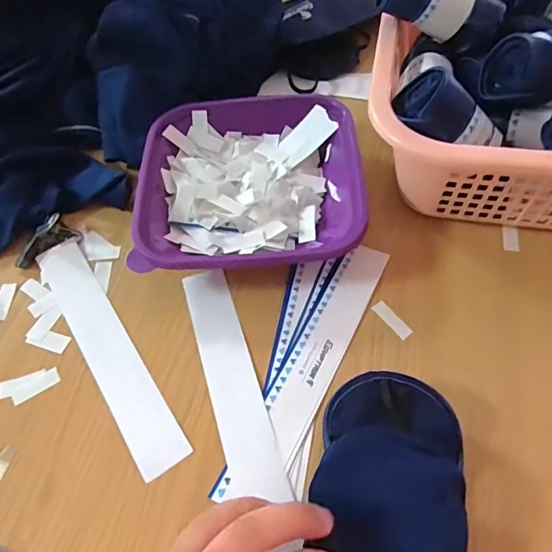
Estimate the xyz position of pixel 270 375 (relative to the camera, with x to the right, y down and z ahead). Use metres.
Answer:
(-0.004, 0.071, 0.341)

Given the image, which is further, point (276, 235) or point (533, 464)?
point (276, 235)

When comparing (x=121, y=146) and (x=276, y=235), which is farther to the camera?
(x=121, y=146)

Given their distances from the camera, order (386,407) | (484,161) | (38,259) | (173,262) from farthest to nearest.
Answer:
(38,259) → (173,262) → (484,161) → (386,407)

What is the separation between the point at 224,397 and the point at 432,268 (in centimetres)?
19.0

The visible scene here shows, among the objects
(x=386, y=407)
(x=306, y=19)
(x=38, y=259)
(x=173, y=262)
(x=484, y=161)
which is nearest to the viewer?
(x=386, y=407)

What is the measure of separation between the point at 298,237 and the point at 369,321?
9.3 centimetres

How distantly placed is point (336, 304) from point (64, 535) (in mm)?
237

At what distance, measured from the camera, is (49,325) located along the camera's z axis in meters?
0.380

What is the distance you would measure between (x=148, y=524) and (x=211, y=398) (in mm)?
86

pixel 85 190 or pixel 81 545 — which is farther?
pixel 85 190

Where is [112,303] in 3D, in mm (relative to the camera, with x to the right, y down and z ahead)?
(-132, 22, 384)

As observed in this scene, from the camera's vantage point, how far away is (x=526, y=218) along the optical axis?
1.209 feet

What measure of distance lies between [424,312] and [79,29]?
41.8 cm

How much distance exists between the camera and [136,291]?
39.1cm

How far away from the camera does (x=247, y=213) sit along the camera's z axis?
404mm

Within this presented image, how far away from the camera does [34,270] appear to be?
0.413 meters

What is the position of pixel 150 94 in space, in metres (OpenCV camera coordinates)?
(-0.118, -0.171, 0.449)

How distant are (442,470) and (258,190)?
0.846 feet

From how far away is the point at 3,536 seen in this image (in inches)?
11.81

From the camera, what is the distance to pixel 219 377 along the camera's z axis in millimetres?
342

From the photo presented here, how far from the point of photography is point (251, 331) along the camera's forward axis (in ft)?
1.188

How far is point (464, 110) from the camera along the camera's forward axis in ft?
1.054
